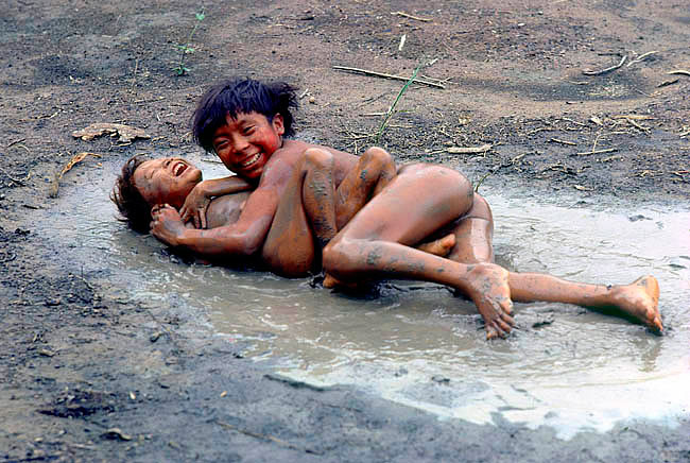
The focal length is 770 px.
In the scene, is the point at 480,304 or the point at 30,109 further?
the point at 30,109

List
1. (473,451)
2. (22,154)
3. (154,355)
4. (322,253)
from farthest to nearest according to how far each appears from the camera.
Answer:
(22,154) → (322,253) → (154,355) → (473,451)

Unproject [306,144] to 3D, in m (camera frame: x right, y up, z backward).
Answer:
(-0.20, 0.46, -4.08)

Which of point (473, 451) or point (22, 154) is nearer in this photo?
point (473, 451)

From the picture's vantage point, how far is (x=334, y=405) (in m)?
2.69

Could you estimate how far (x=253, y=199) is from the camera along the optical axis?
3855mm

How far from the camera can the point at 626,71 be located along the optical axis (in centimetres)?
726

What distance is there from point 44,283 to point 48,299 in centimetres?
24

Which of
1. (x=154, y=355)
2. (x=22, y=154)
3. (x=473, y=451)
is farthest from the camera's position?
(x=22, y=154)

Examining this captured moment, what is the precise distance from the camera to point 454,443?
249 cm

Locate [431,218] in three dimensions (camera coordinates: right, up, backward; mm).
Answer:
(398, 61, -3564)

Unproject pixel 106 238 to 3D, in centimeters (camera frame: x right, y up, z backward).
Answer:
(-138, -4, -448)

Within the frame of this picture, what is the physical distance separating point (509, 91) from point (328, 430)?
4.96m

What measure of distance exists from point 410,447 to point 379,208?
4.27 feet

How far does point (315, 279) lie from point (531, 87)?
3980mm

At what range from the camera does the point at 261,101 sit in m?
4.02

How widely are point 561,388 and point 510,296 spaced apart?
0.51 meters

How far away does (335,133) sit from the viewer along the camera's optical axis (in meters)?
5.95

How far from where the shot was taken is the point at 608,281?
3.76 meters

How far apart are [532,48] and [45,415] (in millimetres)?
6448

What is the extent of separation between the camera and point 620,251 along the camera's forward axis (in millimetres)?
4098

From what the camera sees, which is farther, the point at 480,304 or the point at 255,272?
the point at 255,272

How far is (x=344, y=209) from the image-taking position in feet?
12.3
